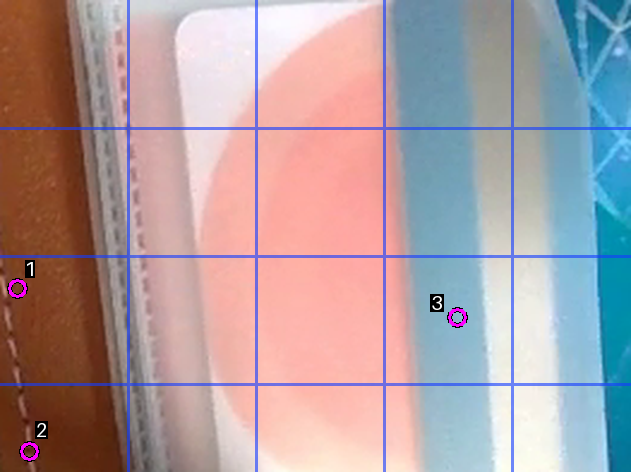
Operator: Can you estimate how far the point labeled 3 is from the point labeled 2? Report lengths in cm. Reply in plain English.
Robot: The Euclidean distance from the point labeled 2 to the point labeled 3 measures 4.7 cm.
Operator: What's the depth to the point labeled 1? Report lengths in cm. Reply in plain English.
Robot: The point labeled 1 lies at roughly 8.9 cm from the camera.
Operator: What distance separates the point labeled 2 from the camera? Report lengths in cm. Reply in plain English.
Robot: The point labeled 2 lies at roughly 9.0 cm from the camera.
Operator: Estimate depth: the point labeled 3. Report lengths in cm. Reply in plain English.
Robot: From where the picture was taken, the point labeled 3 is about 10.5 cm away.
